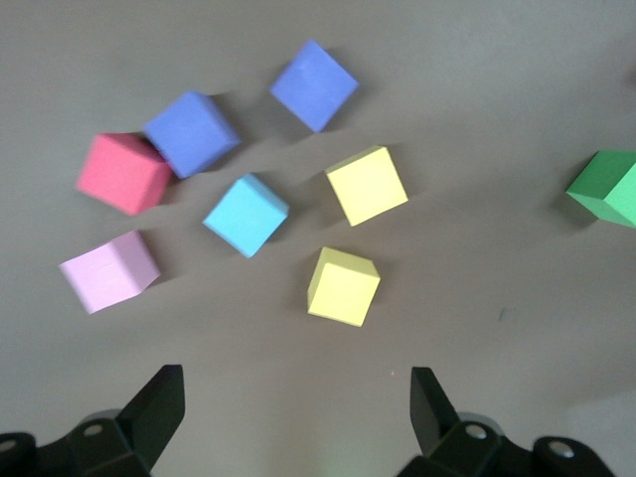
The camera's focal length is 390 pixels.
Select right or left: which side of the yellow foam cube near column 365, row 181 is the purple block near column 111, row 273 on in the image?
[A] left
[B] right
[A] left
Left or right: which way does the yellow foam cube near column 365, row 181 travel to reach the light blue block near column 248, row 214 in this shot?
[A] right
[B] left
[B] left
Would you say the yellow foam cube near column 365, row 181 is narrower than 6 inches?
[A] No
[B] Yes
[B] Yes
